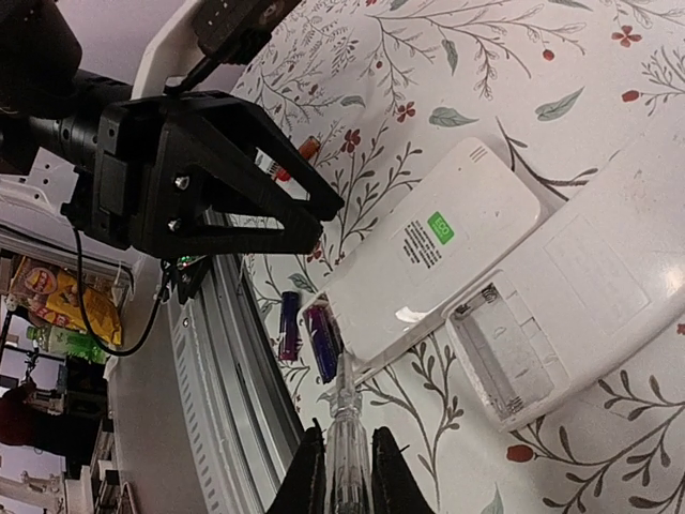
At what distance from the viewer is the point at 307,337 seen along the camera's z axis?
0.207 m

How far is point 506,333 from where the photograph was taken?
123 millimetres

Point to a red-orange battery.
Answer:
(308, 148)

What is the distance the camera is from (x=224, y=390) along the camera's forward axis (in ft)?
0.886

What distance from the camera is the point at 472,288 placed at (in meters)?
0.128

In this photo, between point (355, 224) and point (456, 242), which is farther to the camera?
point (355, 224)

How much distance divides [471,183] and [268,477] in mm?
211

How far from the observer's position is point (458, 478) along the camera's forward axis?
0.406 feet

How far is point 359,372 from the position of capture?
16.6 centimetres

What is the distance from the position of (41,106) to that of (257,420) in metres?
0.232

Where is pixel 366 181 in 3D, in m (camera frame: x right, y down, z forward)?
(0.013, -0.044, 0.214)

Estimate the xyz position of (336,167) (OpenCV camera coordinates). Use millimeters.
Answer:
(-5, -58, 239)

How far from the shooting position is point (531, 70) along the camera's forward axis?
14.7 cm

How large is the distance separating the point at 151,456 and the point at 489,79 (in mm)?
511

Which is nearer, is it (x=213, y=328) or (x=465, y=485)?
(x=465, y=485)

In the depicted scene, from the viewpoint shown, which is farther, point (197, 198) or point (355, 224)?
point (355, 224)

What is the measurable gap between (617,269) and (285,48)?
419 mm

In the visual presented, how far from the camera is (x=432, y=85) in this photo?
19.5 cm
